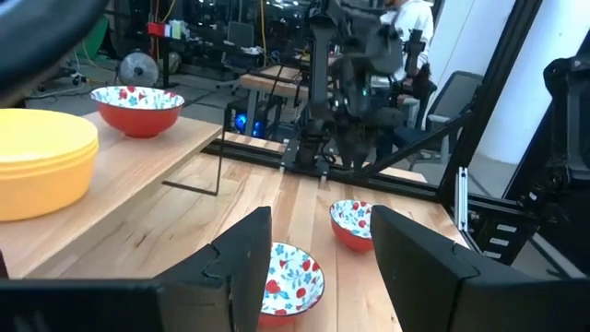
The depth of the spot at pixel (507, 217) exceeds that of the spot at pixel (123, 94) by 30.0 cm.
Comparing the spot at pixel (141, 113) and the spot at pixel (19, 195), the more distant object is the spot at pixel (141, 113).
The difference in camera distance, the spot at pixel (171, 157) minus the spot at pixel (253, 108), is -181.9 cm.
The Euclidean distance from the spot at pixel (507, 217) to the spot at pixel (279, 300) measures 65.7 cm.
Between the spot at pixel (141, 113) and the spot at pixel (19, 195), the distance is 18.2 cm.
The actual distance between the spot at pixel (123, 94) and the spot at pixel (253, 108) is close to 180.0 cm.
